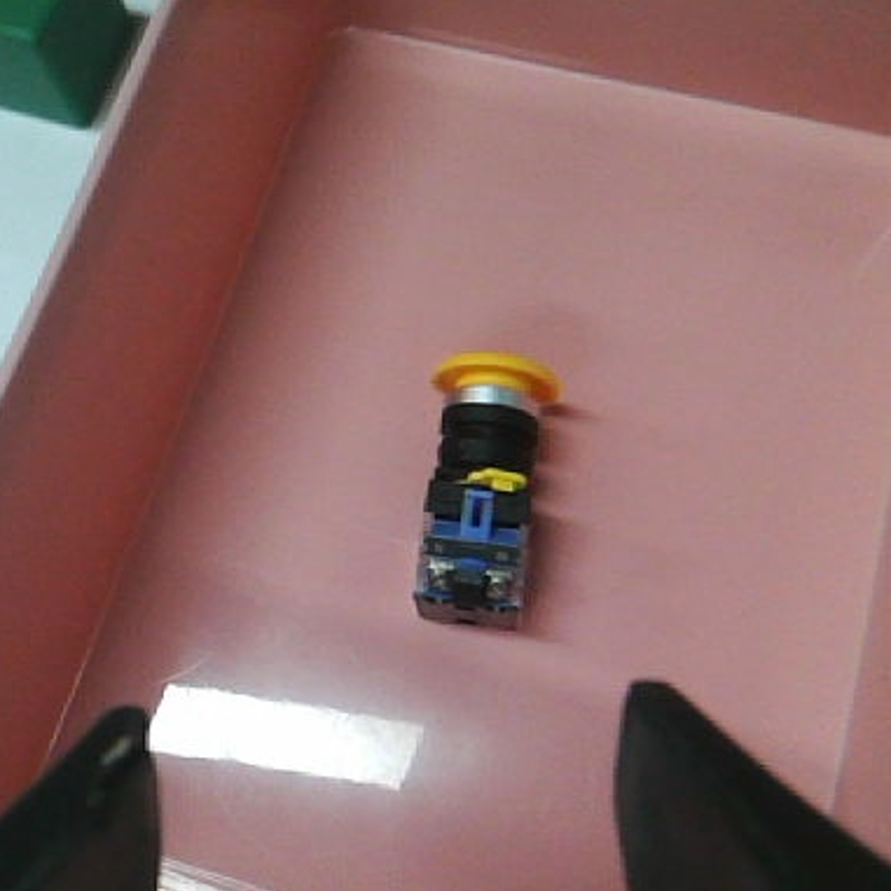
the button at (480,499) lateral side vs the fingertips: right
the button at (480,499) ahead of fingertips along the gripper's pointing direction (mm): 196
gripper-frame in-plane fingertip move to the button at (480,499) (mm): 24 right, 48 down
